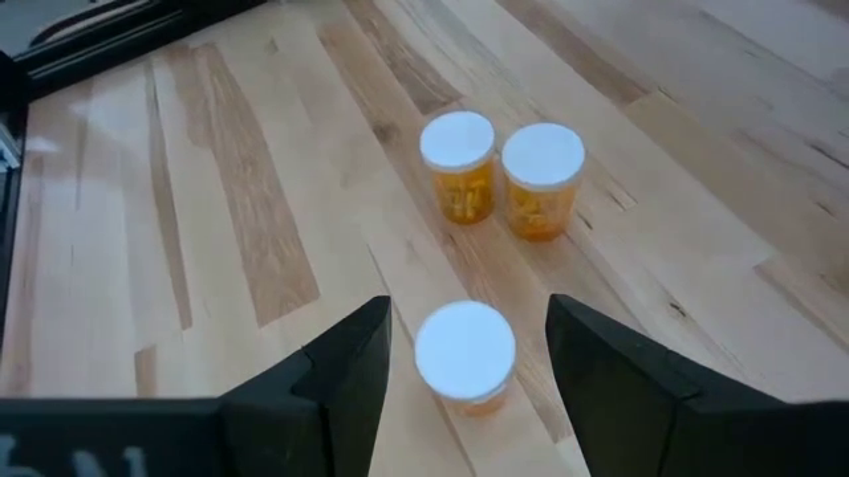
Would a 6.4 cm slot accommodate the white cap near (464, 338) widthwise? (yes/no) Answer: Yes
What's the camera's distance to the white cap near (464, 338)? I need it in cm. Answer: About 19.5 cm
